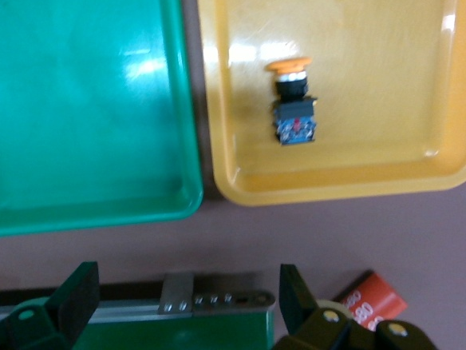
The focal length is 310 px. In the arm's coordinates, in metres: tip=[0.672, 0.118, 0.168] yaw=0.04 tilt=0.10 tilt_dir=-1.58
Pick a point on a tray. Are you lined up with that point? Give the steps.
Tray: at (77, 138)
Spot straight below the gripper: (201, 186)
Error right in the picture ~ -0.128 m
Error up in the picture ~ 0.048 m
Picture right, in the arm's axes = (cos(yaw), sin(yaw)) = (cos(0.04), sin(0.04)) = (0.999, 0.040)
Picture up, in the arm's axes = (-sin(yaw), cos(yaw)) = (-0.040, 0.999)
Move = error right * picture right + error up * picture up = -0.128 * (0.999, 0.040) + 0.048 * (-0.040, 0.999) = (-0.130, 0.043) m
Goal = tip + move = (0.672, 0.118) + (-0.130, 0.043) = (0.542, 0.161) m
Distance to move = sqrt((-0.130)**2 + 0.043**2) = 0.137 m
Lined up (within 0.02 m)? 0.137 >= 0.02, so no
